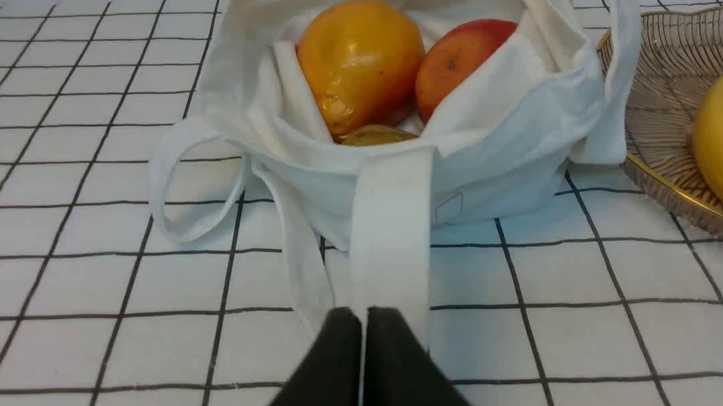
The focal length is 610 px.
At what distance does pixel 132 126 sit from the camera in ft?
1.319

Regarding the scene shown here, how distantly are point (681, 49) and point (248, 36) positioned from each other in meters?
0.303

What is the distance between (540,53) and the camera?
284 mm

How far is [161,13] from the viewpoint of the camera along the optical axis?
52.3 centimetres

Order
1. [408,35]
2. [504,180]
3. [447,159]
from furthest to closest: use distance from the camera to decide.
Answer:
[408,35] → [504,180] → [447,159]

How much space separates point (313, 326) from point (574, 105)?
0.153 m

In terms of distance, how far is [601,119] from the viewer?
29.8 cm

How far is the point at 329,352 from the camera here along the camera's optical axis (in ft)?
0.312

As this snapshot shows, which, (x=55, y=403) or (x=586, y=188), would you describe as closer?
(x=55, y=403)

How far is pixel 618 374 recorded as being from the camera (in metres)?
0.268

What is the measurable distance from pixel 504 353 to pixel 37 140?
1.030ft

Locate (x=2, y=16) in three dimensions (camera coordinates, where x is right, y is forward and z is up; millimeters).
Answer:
(-308, 517, 160)

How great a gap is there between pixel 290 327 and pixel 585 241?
0.534 ft

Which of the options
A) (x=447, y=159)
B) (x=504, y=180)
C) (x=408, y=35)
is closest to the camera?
(x=447, y=159)

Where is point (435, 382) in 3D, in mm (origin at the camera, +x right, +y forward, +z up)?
(11, 86, -26)

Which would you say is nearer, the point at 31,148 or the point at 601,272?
the point at 601,272

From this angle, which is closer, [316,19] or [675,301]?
[675,301]

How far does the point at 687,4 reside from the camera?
54.7 centimetres

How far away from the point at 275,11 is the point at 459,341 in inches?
8.57

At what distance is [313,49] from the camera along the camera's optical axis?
1.129ft

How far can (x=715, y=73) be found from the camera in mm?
428

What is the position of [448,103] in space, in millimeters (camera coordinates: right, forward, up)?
(41, 286, 47)

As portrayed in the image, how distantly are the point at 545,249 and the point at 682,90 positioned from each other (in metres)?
0.182
